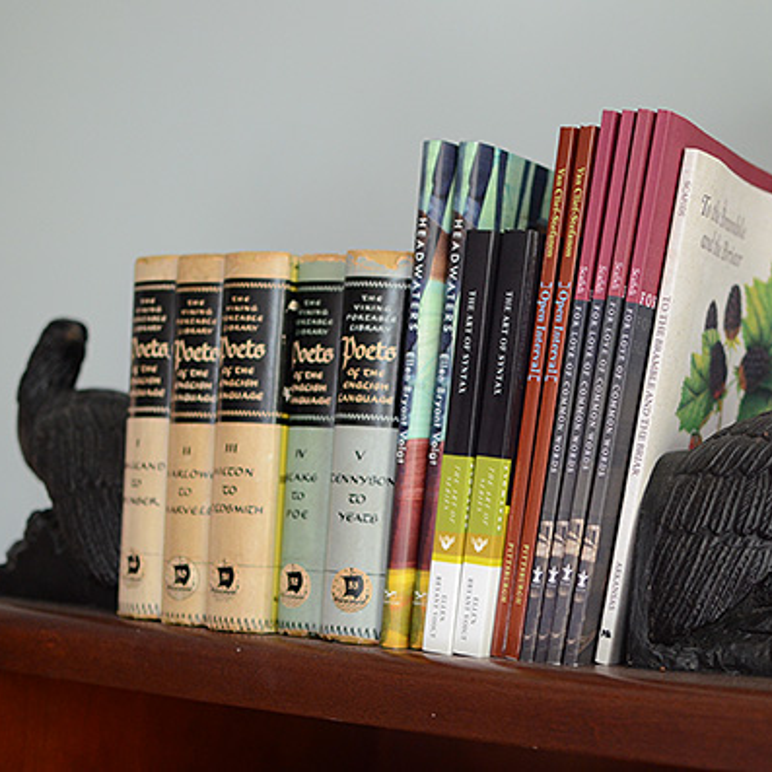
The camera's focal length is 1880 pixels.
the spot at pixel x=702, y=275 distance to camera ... 79.6cm
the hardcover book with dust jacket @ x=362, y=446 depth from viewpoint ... 81.0cm
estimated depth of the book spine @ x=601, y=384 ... 76.8cm
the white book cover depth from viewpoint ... 81.2cm
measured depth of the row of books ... 79.2cm
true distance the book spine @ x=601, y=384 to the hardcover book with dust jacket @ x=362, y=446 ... 11.2cm
